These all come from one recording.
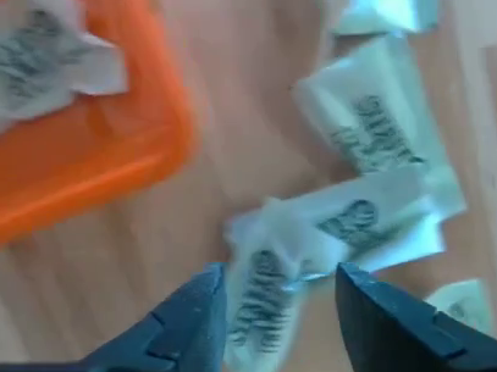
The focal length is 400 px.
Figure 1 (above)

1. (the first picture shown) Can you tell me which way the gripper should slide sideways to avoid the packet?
Right
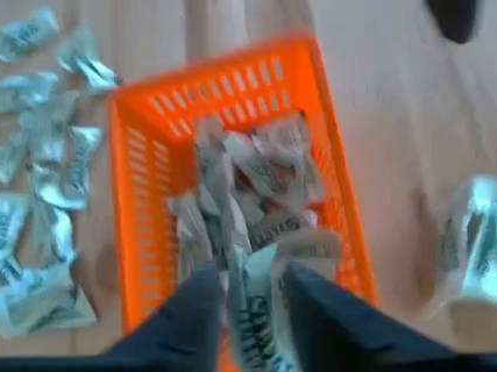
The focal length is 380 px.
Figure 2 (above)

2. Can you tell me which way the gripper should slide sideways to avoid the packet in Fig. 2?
Right
